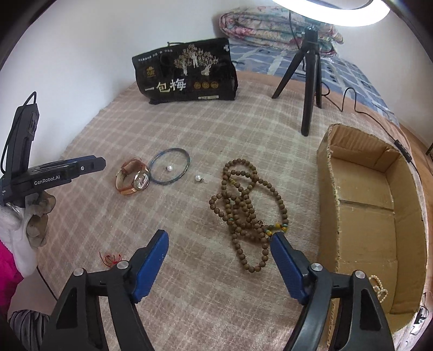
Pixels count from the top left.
The tripod seen at x=310, y=81 is at a depth of 20.7 cm.
In this photo, of pixel x=265, y=118 and pixel x=293, y=154, the more distant one is pixel x=265, y=118.
The distance from the camera to pixel x=335, y=254 is 10.2 cm.
